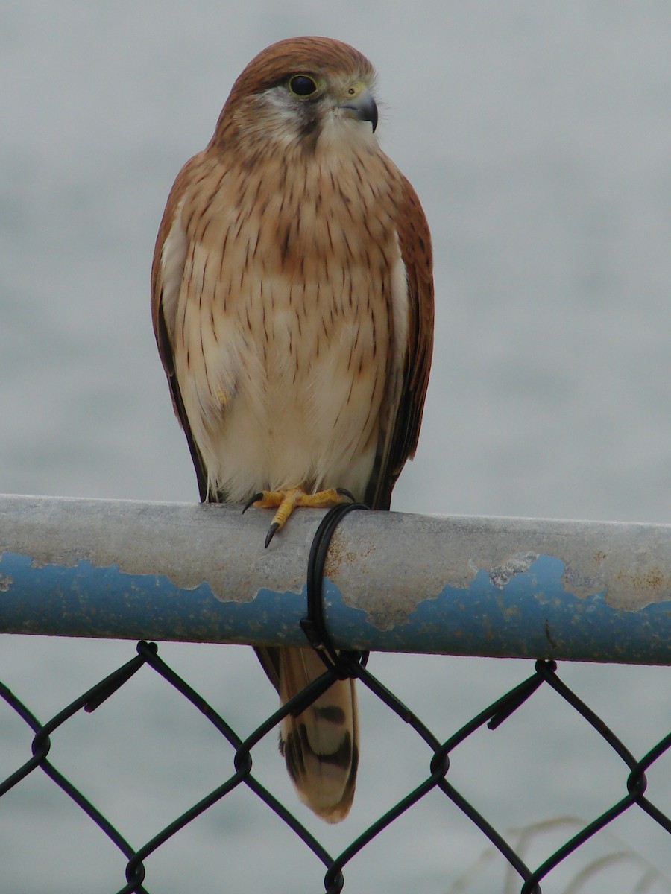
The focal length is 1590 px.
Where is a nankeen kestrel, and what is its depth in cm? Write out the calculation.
Pixel: (296, 327)
Opposite edges: (291, 43), (328, 821)
Apparent size = √((328 − 291)² + (821 − 43)²) = 779 px
Physical size ≈ 30.0 cm
Distance from the camera = focal length × physical size ÷ apparent size = 1590 × 30.0 ÷ 779 = 61.2 cm
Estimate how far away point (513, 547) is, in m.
0.37
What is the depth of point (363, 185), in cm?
61.0
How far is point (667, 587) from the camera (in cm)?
36.4
